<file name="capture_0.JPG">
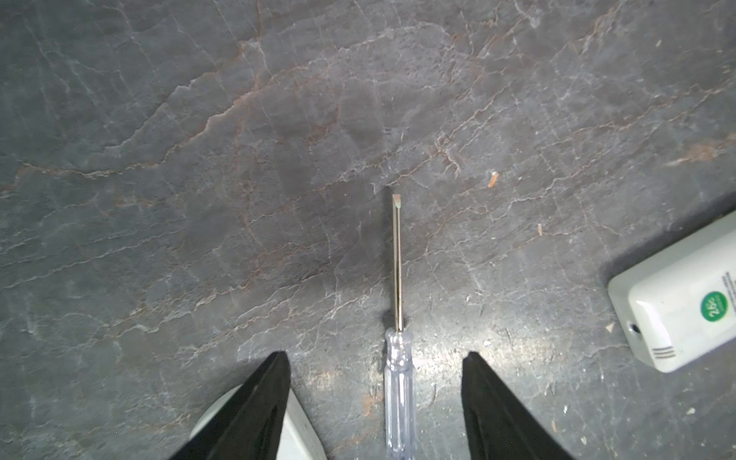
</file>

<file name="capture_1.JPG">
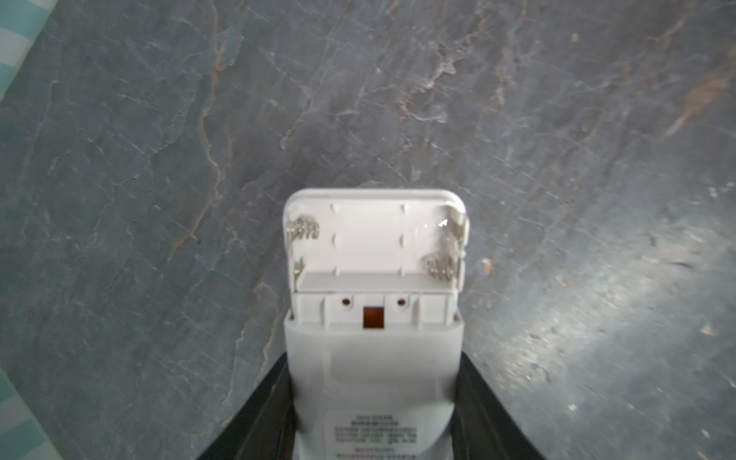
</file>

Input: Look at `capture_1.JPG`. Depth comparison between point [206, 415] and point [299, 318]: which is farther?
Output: point [206, 415]
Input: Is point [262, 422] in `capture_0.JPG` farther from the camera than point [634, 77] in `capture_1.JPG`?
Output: no
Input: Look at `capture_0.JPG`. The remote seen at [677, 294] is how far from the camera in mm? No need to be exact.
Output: around 140 millimetres
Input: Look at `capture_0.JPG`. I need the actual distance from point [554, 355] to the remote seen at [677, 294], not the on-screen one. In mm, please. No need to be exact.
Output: around 69 millimetres
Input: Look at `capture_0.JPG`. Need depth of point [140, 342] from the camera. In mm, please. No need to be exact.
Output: around 144 millimetres
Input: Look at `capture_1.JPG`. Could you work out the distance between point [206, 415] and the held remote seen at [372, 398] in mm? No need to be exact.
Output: around 197 millimetres
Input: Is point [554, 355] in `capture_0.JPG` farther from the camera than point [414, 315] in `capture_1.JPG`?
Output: yes
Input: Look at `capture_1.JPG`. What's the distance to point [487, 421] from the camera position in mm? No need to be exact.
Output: around 64 millimetres
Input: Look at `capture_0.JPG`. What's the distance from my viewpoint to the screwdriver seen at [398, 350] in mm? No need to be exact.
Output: around 138 millimetres
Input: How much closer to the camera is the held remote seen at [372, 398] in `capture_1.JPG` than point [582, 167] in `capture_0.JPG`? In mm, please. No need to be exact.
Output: 72 millimetres
